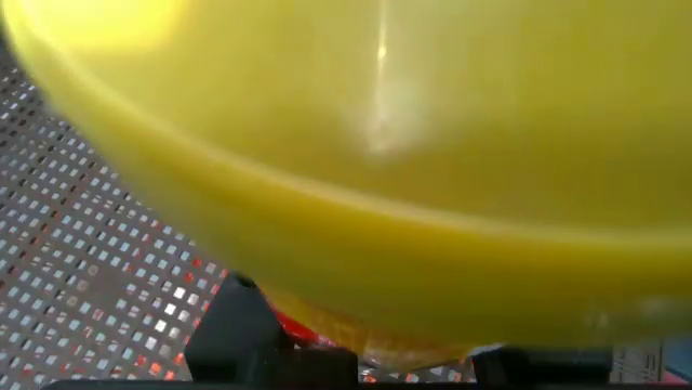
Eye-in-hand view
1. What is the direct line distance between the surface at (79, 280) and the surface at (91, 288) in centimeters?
1.0 centimetres.
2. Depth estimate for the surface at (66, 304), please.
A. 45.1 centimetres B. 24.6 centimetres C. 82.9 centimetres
B. 24.6 centimetres
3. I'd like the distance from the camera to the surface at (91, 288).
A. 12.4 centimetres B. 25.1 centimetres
B. 25.1 centimetres
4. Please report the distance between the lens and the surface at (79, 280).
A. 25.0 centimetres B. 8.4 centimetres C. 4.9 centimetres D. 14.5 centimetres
A. 25.0 centimetres
